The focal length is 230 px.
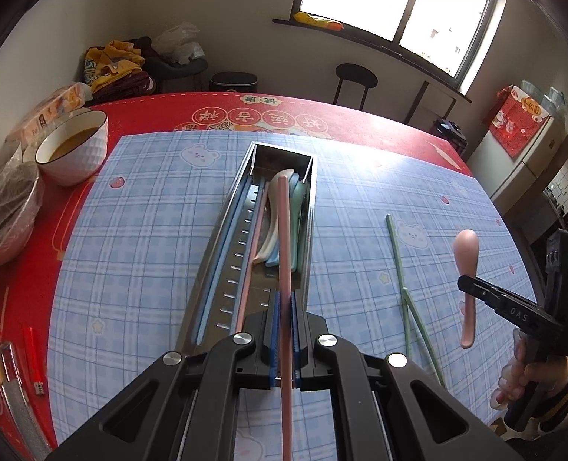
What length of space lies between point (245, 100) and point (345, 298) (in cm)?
47.9

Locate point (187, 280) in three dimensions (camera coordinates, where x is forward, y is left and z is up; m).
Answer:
(0.215, 0.098, -0.051)

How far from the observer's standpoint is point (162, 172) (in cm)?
29.4

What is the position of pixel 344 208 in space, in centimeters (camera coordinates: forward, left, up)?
(31.8, -8.6, 3.1)

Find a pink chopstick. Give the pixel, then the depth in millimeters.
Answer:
[253, 249], 245 millimeters

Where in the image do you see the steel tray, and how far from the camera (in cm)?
(310, 227), 23.5 cm

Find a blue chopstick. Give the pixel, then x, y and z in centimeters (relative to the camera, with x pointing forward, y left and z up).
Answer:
(221, 266), at (22.9, 6.5, -3.7)

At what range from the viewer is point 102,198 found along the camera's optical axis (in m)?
0.248

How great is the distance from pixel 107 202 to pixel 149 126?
203 mm

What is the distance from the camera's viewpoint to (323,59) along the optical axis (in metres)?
0.974

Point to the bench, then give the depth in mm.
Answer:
[156, 227], 242 mm

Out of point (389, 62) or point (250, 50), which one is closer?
point (250, 50)

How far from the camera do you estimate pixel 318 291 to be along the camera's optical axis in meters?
0.237

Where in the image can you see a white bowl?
(76,151)

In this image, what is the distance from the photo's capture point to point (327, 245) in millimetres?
275

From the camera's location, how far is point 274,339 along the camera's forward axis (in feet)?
0.247

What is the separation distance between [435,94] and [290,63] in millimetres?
1046

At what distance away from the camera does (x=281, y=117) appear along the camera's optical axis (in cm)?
44.8

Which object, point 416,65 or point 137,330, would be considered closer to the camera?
point 137,330

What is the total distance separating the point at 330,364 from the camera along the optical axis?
2.56 inches

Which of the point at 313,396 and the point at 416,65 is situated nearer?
the point at 313,396

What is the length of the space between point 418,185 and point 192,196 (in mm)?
419
